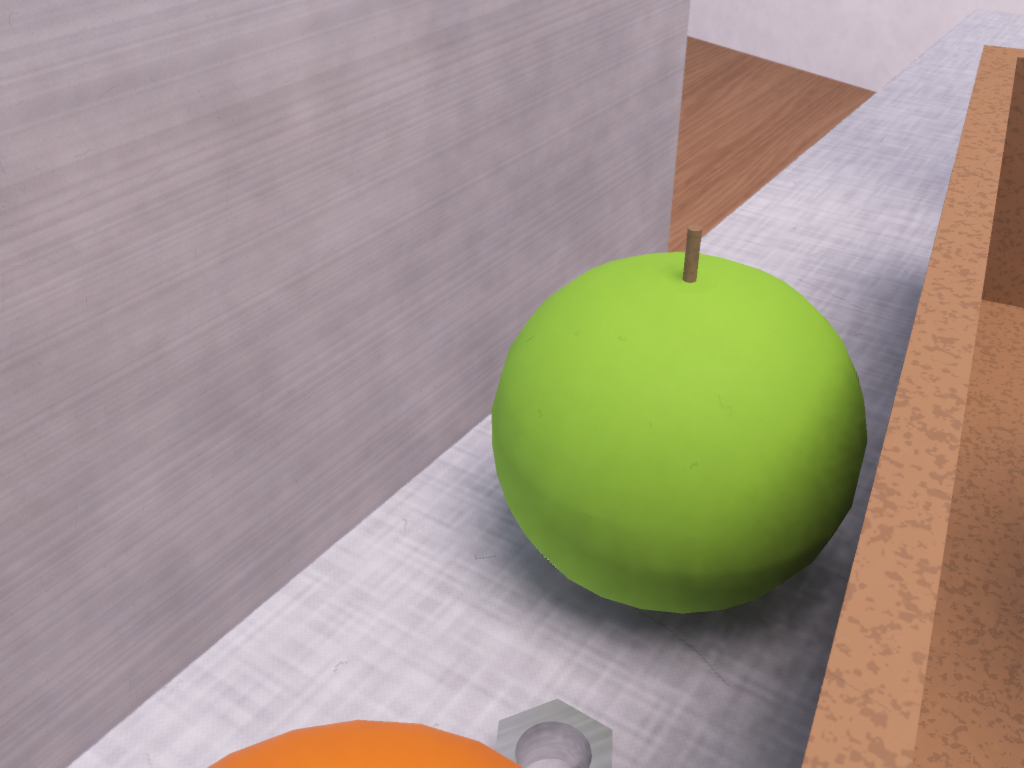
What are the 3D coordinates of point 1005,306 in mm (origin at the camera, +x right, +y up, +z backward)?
(148, 23, -302)

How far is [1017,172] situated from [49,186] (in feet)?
1.02

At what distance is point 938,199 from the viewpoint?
375 mm

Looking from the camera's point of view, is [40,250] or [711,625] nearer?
[711,625]

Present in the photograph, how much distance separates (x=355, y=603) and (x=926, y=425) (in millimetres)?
121

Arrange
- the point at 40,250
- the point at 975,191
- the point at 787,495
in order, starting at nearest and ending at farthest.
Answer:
the point at 787,495
the point at 975,191
the point at 40,250

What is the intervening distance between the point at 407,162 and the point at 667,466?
0.38 meters

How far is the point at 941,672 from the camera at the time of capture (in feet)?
0.62

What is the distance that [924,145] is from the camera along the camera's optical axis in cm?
42.1

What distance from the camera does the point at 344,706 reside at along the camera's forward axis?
0.18 m

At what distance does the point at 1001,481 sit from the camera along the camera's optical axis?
0.23m

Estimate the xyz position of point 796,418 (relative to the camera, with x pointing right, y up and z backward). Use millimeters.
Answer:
(47, -6, -168)

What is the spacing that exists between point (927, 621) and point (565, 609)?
109 millimetres

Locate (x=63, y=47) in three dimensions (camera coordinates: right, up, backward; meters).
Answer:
(-0.152, 0.114, -0.340)

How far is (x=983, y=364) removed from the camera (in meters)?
0.28

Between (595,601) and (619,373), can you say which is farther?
(595,601)

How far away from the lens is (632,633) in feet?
0.66

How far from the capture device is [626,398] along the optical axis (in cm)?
16.8

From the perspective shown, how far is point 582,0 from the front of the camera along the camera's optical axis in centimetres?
60.3

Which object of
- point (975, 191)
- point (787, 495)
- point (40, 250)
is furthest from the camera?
point (40, 250)

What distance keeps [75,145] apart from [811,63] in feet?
9.40

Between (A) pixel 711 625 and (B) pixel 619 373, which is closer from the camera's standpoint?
(B) pixel 619 373

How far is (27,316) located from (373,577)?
0.711ft
